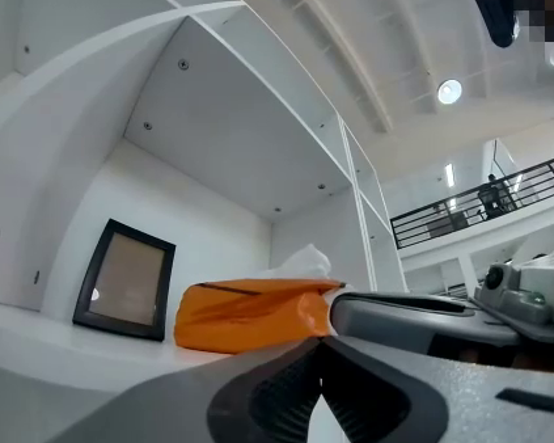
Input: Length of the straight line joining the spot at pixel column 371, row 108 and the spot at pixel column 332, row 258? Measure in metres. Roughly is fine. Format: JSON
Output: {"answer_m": 4.40}
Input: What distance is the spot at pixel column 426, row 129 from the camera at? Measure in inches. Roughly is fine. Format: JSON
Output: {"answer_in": 134}
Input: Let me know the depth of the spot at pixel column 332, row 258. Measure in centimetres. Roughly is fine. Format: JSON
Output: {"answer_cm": 35}
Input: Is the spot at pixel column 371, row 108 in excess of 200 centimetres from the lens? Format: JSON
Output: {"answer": true}
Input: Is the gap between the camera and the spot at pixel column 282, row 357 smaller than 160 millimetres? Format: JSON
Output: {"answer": true}
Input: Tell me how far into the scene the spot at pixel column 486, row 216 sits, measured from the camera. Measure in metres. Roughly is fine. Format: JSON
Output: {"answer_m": 2.54}
